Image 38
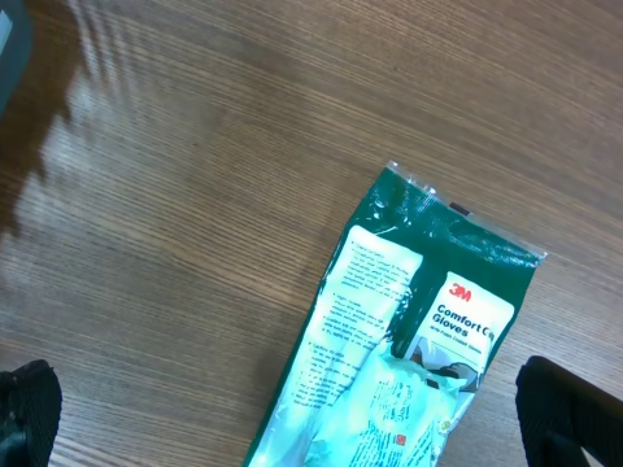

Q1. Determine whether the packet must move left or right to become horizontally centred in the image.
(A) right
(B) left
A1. B

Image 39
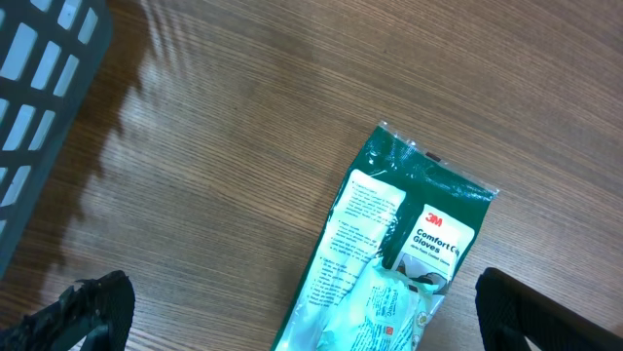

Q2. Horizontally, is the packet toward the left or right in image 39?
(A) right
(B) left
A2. A

